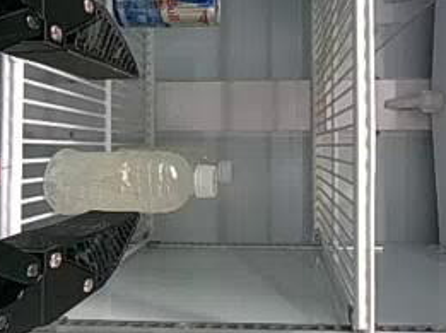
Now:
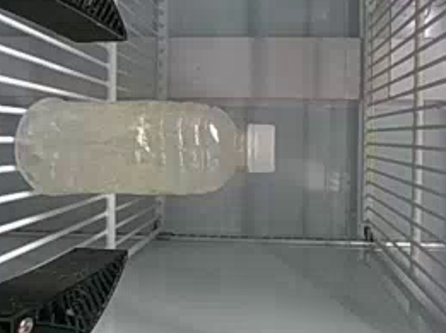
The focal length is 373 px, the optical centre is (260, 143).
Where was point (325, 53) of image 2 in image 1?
[281, 93]
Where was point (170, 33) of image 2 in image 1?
[156, 79]
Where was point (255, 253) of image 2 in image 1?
[224, 256]
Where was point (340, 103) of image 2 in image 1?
[296, 133]
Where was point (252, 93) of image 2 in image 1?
[223, 126]
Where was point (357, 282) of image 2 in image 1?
[296, 276]
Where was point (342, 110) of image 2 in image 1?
[298, 138]
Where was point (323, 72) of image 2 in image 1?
[280, 109]
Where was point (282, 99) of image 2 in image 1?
[248, 131]
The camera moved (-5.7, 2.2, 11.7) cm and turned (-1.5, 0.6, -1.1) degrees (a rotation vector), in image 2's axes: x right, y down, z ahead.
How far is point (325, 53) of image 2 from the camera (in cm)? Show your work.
In image 1: (281, 93)
Lens distortion: small
Corrected for the turn = (281, 93) rotated by (1.5, -0.6, 1.1) degrees = (278, 83)
Parallax in x = 278 - 325 = -47 px
Pixels from centre = 278 - 260 = 18 px
Depth = (focal length * move right - pixels from centre * move ahead) / parallax = (373 * (-5.7) - 18 * 11.7) / (-47) = (-2126.1 - 210.6) / (-47) = -2336.7 / (-47) = 49.7 cm
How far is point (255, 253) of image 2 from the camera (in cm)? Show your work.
In image 1: (224, 256)
Lens distortion: small
Corrected for the turn = (224, 256) rotated by (1.5, -0.6, 1.1) degrees = (218, 245)
Parallax in x = 218 - 255 = -37 px
Pixels from centre = 218 - 260 = -42 px
Depth = (focal length * move right - pixels from centre * move ahead) / parallax = (373 * (-5.7) - (-42) * 11.7) / (-37) = (-2126.1 - (-491.4)) / (-37) = -1634.7 / (-37) = 44.2 cm
